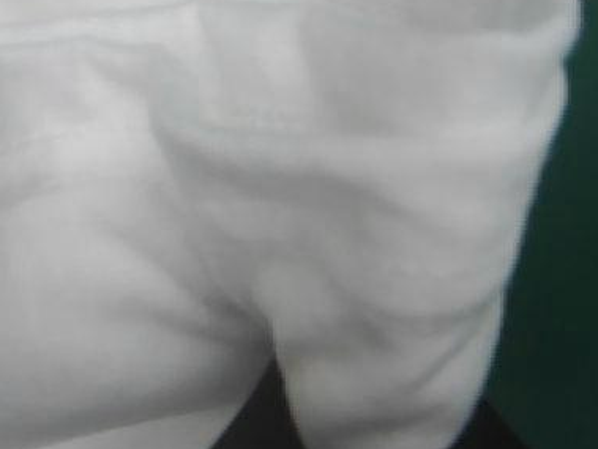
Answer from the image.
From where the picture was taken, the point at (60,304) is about 13.0 centimeters away.
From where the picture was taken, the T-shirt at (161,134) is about 12.6 centimeters away.
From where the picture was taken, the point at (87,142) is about 13.4 centimeters away.
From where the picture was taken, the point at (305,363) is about 10.0 centimeters away.
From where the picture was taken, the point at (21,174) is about 13.5 centimeters away.
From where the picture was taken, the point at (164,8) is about 12.9 centimeters away.
